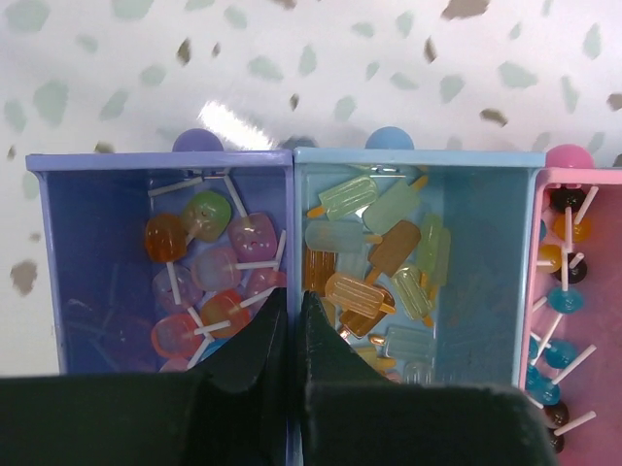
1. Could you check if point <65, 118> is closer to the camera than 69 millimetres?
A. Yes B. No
B. No
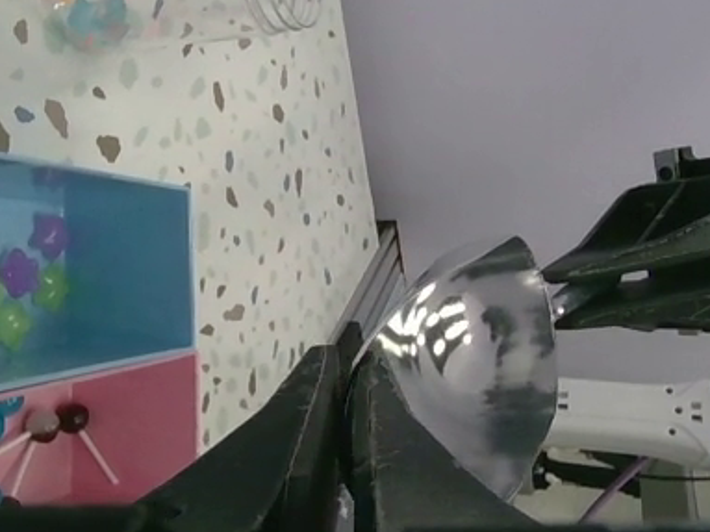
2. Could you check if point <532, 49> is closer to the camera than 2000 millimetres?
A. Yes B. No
A. Yes
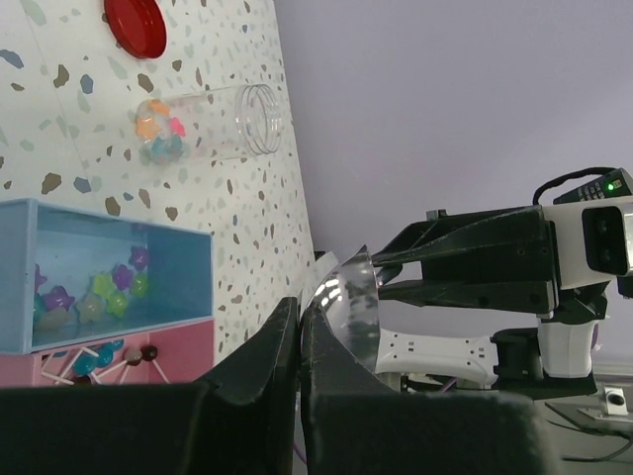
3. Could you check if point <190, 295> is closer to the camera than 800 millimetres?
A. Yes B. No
A. Yes
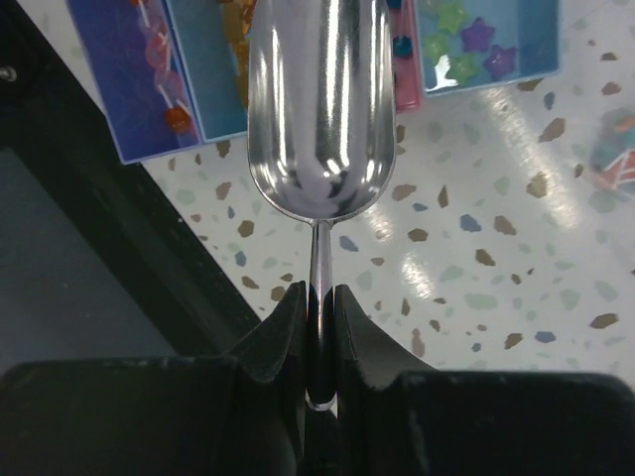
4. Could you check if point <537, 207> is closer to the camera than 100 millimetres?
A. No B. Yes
A. No
